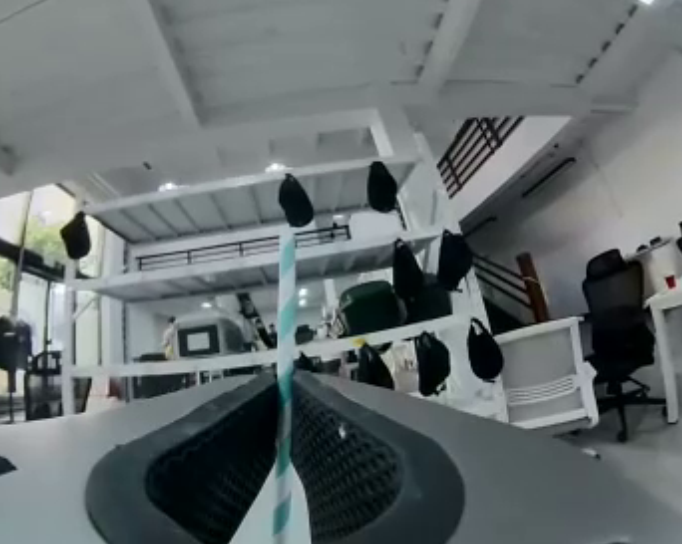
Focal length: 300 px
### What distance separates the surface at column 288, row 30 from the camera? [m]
1.57

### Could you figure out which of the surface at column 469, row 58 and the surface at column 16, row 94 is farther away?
surface at column 469, row 58

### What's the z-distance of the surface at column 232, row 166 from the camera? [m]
4.10

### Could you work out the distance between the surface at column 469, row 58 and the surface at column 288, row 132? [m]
1.68

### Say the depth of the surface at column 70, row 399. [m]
1.04

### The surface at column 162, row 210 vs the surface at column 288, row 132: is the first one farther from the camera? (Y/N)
N.

